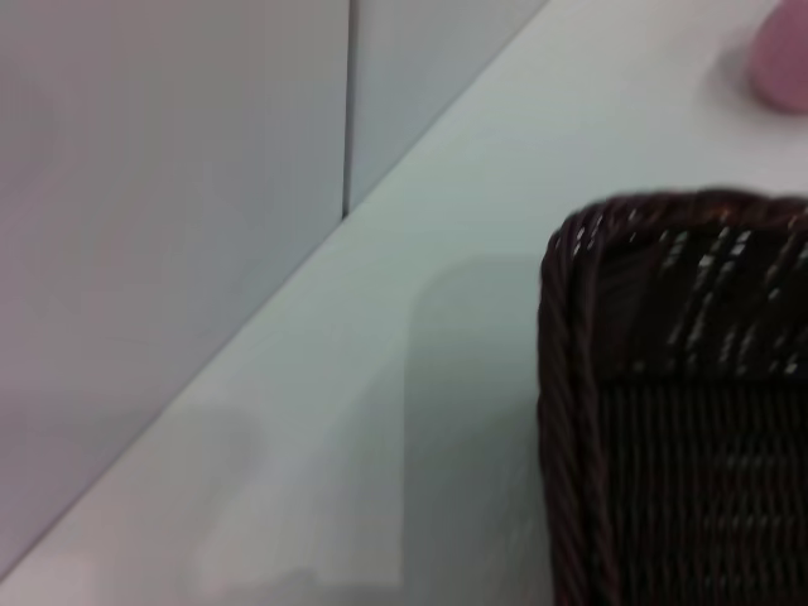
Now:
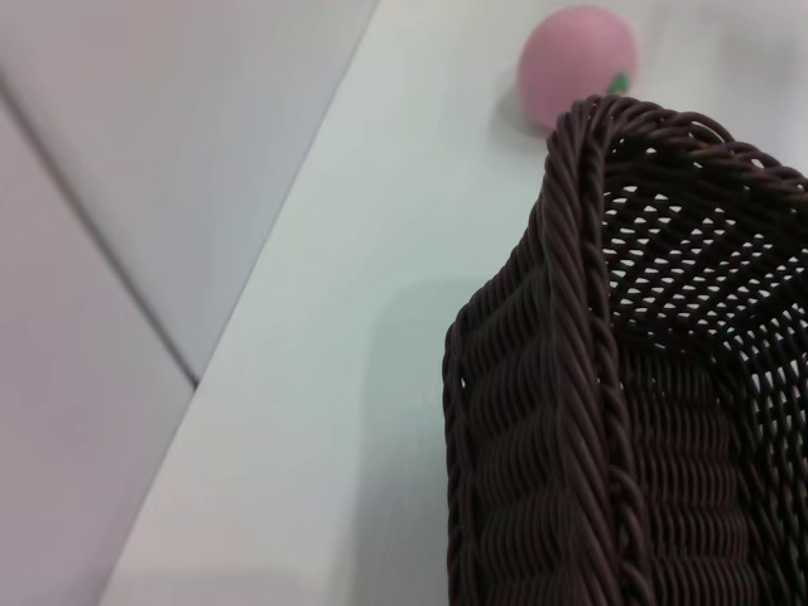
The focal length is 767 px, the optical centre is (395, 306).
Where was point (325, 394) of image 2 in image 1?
[461, 277]
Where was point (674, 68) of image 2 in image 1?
out of view
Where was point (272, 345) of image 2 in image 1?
[421, 212]
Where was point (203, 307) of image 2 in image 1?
[377, 148]
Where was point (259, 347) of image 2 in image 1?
[409, 210]
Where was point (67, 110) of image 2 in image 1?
out of view
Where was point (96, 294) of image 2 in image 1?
[317, 80]
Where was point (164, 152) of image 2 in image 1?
out of view
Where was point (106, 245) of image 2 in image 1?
[346, 32]
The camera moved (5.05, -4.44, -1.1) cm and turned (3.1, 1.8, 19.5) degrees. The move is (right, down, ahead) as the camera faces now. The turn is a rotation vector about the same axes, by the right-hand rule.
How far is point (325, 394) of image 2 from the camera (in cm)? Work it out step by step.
Match in image 1: (461, 277)
Lens distortion: small
Without the rotation = (461, 277) rotated by (-3.1, -1.8, -19.5) degrees = (431, 301)
Disparity in x = 431 - 325 = 106 px
Pixels from centre = 431 - 395 = 36 px
Depth = (focal length * move right - pixels from centre * move ahead) / disparity = (767 * 5.05 - 36 * (-1.1)) / 106 = (3873.35 - (-39.6)) / 106 = 3912.95 / 106 = 36.9 cm
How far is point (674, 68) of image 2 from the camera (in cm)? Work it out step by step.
Match in image 1: out of view, so can't triangulate
Depth by eye: about 47.0 cm
